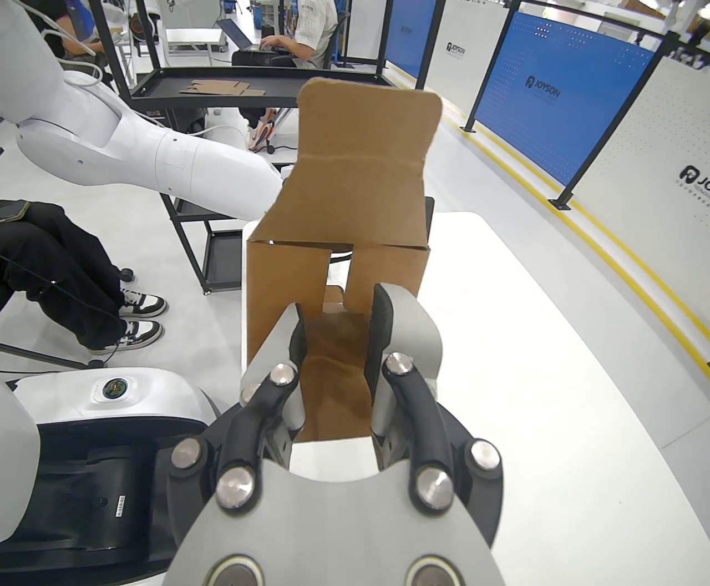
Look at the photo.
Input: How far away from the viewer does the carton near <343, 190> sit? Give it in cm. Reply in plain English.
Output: 9.8 cm.
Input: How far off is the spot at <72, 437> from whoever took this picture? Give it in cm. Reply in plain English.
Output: That's 53.0 cm.
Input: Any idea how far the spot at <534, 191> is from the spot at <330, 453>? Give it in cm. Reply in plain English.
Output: The distance is about 249.1 cm.
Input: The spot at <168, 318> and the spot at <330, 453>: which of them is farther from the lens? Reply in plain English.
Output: That's the spot at <168, 318>.
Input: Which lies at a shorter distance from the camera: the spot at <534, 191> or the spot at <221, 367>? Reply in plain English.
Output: The spot at <221, 367>, it seems.
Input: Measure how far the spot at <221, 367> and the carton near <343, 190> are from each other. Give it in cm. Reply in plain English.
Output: It comes to 93.8 cm.
